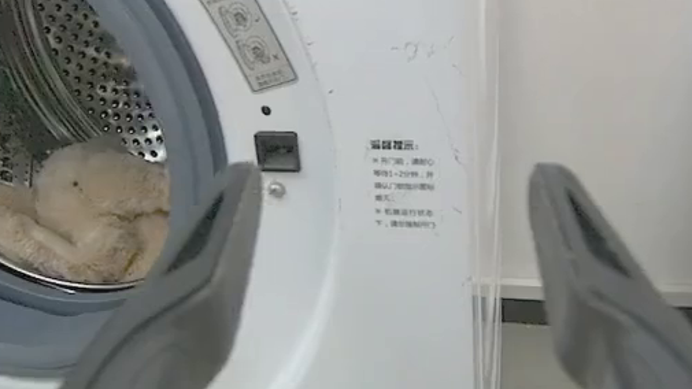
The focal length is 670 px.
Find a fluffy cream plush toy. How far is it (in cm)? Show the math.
Pixel: (77, 228)
Endpoints: (54, 275), (80, 144)
Apparent size = sqrt((80 - 54)^2 + (275 - 144)^2) = 134 px
True size: about 11.6 cm
Depth = focal length * true size / apparent size = 670 * 11.6 / 134 = 58.0 cm
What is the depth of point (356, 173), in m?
0.328
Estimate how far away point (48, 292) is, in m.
0.532
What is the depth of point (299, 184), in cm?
36.0
